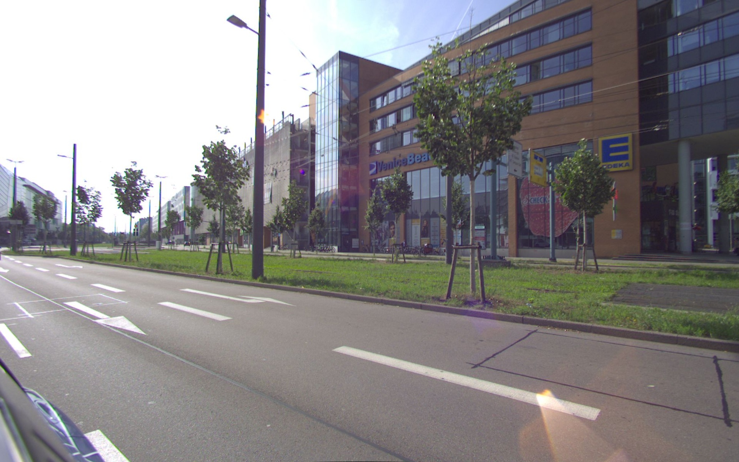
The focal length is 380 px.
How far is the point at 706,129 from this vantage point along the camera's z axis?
99.8 ft

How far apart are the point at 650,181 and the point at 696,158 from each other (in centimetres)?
2301

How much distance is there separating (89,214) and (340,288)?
99.9 feet

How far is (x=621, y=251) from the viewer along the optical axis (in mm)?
32249

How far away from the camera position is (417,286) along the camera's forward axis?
12454 millimetres

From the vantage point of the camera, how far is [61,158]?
1306 inches

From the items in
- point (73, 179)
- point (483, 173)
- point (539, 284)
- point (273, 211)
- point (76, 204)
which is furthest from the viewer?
point (273, 211)

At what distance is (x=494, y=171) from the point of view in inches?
327

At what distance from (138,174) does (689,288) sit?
1104 inches

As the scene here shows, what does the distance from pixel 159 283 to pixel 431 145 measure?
10.5 m

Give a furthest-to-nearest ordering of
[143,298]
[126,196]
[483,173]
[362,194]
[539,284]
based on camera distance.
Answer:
[362,194]
[126,196]
[539,284]
[143,298]
[483,173]

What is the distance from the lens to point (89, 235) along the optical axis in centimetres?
3176

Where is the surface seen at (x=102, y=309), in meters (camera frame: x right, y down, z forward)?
(-5.65, 1.69, 8.31)

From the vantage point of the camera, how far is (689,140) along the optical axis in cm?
3204

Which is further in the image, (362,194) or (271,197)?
(271,197)

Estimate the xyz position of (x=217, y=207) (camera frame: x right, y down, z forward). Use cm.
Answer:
(-608, -90, 1595)

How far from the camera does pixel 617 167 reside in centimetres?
3232

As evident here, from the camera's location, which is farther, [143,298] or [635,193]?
[635,193]

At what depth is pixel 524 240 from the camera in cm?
3834

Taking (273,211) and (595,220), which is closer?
(595,220)

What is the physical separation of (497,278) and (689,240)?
84.5 ft

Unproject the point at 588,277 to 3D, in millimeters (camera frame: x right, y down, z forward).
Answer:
(9472, 1976, 16184)

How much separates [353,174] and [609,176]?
4545 centimetres
